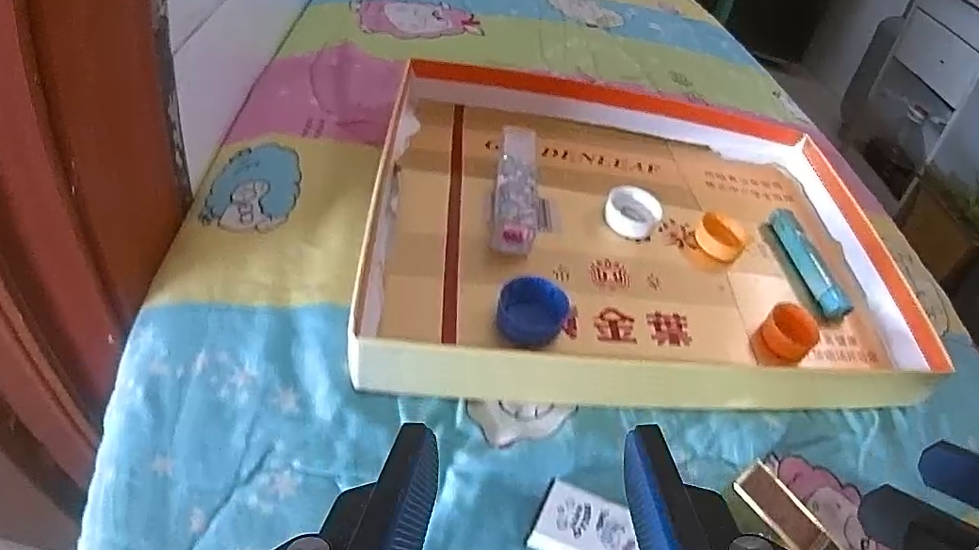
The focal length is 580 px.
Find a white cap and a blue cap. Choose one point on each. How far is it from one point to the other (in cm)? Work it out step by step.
White cap: pixel (634, 212), depth ~ 32.0 cm
Blue cap: pixel (531, 309), depth ~ 24.9 cm
Offset in the image plane ~ 7.7 cm
Depth offset = 32.0 - 24.9 = 7.1 cm
Distance = sqrt(offset in the image plane**2 + depth offset**2) = sqrt(7.7**2 + 7.1**2) = 10.5 cm
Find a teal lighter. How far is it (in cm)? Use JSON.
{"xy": [807, 262], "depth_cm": 32.0}
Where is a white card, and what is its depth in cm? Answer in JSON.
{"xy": [592, 530], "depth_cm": 18.6}
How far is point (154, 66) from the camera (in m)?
0.205
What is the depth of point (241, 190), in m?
0.276
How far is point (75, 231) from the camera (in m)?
0.177
